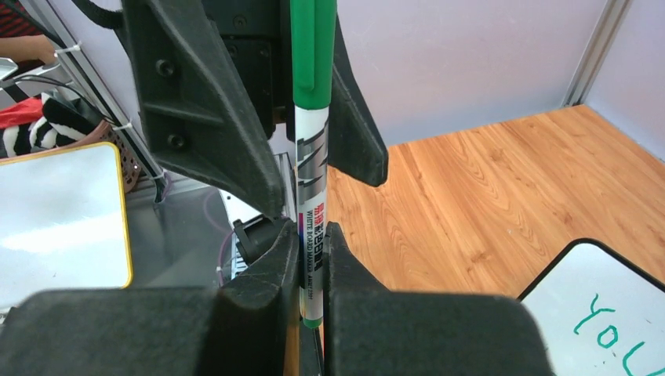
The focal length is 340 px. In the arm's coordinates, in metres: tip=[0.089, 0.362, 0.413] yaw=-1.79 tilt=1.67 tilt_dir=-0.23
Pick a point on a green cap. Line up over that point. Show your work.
Green cap: at (308, 80)
Going straight down, the gripper lands: below the image
Error right in the image ≈ 0.008 m
Error up in the image ≈ -0.010 m, ignoring height (the point only appears above the landing spot because of the viewpoint)
Image right, in the arm's axes = (cos(yaw), sin(yaw)) = (cos(-1.79), sin(-1.79)) = (-0.217, -0.976)
Image up, in the arm's axes = (-sin(yaw), cos(yaw)) = (0.976, -0.217)
Move = error right * image right + error up * image up = 0.008 * (-0.217, -0.976) + (-0.010) * (0.976, -0.217) = (-0.011, -0.006) m
New position = tip + move = (0.089, 0.362) + (-0.011, -0.006) = (0.078, 0.356) m
Distance to move = sqrt((-0.011)^2 + (-0.006)^2) = 0.013 m
Already lined up (within 0.02 m)? 0.013 < 0.02, so yes
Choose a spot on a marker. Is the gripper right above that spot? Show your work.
Marker: at (314, 37)
Going straight down, the gripper lands: below the image
Error right in the image ≈ 0.011 m
Error up in the image ≈ -0.010 m, ignoring height (the point only appears above the landing spot because of the viewpoint)
Image right, in the arm's axes = (cos(yaw), sin(yaw)) = (cos(-1.79), sin(-1.79)) = (-0.217, -0.976)
Image up, in the arm's axes = (-sin(yaw), cos(yaw)) = (0.976, -0.217)
Move = error right * image right + error up * image up = 0.011 * (-0.217, -0.976) + (-0.010) * (0.976, -0.217) = (-0.012, -0.009) m
New position = tip + move = (0.089, 0.362) + (-0.012, -0.009) = (0.077, 0.353) m
Distance to move = sqrt((-0.012)^2 + (-0.009)^2) = 0.015 m
Lined up (within 0.02 m)? 0.015 < 0.02, so yes
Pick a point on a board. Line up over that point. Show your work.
Board: at (592, 299)
Going straight down, the gripper lands: below the image
Error right in the image ≈ 0.251 m
Error up in the image ≈ 0.072 m
Image right, in the arm's axes = (cos(yaw), sin(yaw)) = (cos(-1.79), sin(-1.79)) = (-0.217, -0.976)
Image up, in the arm's axes = (-sin(yaw), cos(yaw)) = (0.976, -0.217)
Move = error right * image right + error up * image up = 0.251 * (-0.217, -0.976) + 0.072 * (0.976, -0.217) = (0.016, -0.261) m
New position = tip + move = (0.089, 0.362) + (0.016, -0.261) = (0.105, 0.101) m
Distance to move = sqrt(0.016^2 + (-0.261)^2) = 0.261 m
Already lined up (within 0.02 m)? 0.261 >= 0.02, so no
